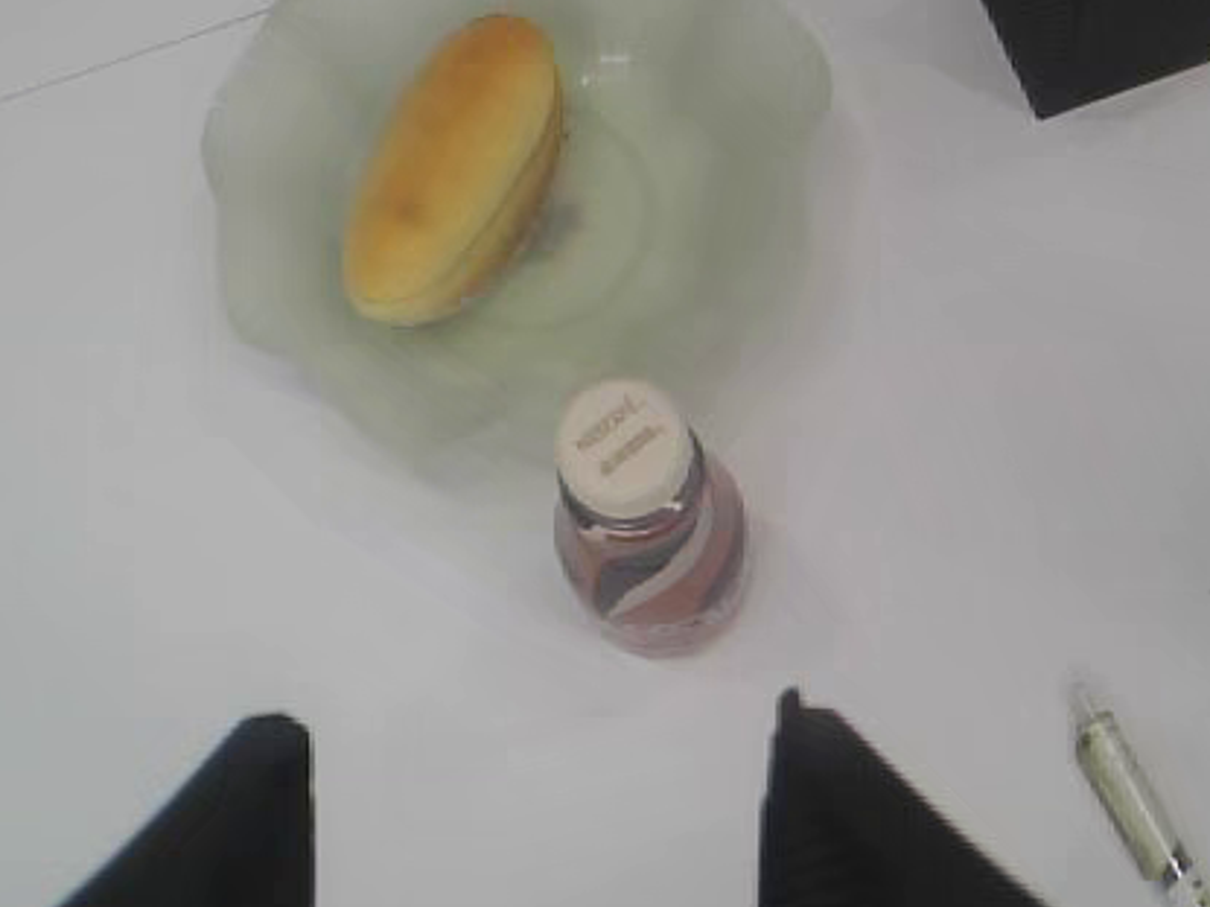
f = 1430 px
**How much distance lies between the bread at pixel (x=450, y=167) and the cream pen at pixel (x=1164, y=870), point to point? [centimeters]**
approx 31.2 cm

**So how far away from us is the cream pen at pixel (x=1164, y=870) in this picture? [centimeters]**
That's 43.5 cm.

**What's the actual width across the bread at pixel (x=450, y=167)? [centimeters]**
It's about 6.1 cm across.

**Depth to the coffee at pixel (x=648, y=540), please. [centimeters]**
I'd say 36.5 cm.

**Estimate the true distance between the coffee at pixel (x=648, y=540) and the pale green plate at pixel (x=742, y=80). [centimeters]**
It comes to 21.2 cm.

